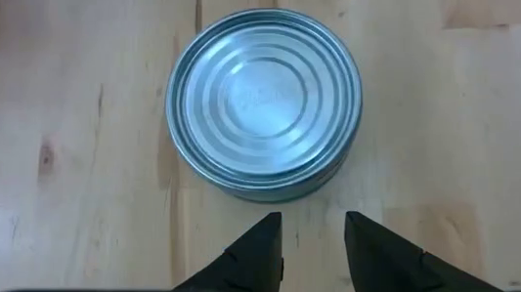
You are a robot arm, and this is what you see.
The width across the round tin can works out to 8.1 cm.
